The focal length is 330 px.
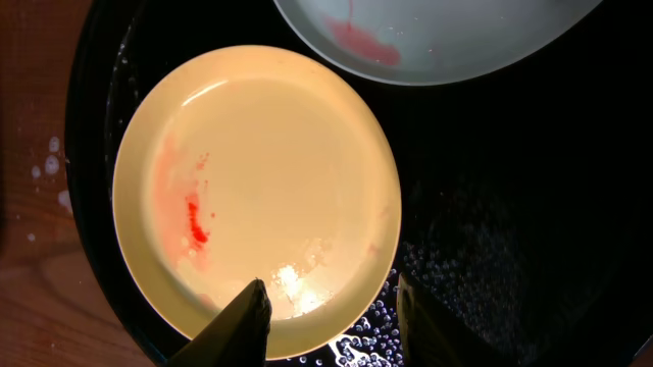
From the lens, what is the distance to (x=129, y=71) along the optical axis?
0.228 metres

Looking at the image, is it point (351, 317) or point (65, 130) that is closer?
point (351, 317)

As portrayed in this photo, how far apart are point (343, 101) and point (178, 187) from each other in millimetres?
125

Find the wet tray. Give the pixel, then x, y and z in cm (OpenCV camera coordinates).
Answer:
(510,204), at (9.9, 1.2, 17.4)

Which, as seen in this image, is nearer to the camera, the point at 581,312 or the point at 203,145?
the point at 581,312

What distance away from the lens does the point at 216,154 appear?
0.214 m

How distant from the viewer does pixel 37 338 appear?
27.6 cm

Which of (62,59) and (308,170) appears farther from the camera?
(62,59)

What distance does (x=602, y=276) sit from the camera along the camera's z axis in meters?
0.163

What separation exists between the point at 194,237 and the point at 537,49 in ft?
0.732

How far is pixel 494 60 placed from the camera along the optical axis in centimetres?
16.4

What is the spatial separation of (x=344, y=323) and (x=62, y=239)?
237mm

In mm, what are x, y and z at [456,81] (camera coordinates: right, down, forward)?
(67, -51, 167)

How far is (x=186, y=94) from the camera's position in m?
0.215

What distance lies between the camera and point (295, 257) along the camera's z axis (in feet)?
0.667

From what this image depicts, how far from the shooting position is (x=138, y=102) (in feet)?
0.748

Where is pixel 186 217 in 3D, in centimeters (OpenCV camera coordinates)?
(-9.2, 2.4, 22.1)

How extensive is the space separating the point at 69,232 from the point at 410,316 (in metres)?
0.287

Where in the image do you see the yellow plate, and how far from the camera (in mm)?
(264,174), 207 mm
